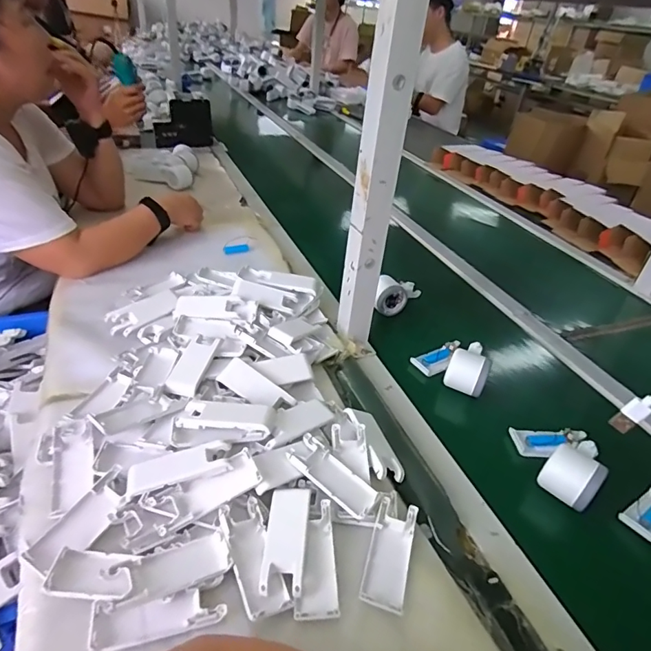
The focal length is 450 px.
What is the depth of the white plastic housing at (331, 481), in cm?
47.7
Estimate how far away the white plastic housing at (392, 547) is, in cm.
42.7
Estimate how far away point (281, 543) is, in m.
0.42
